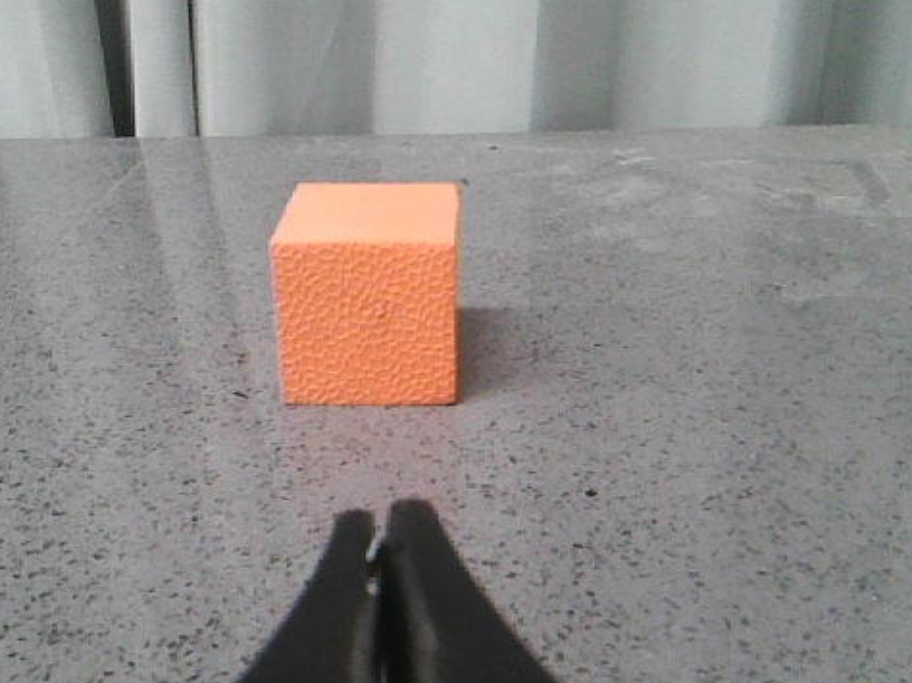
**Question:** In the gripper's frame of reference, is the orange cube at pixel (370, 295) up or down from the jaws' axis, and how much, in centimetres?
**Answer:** 2.9 down

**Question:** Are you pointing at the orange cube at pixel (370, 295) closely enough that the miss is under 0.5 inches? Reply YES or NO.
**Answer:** NO

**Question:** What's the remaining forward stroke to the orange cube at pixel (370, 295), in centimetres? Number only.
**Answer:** 18.9

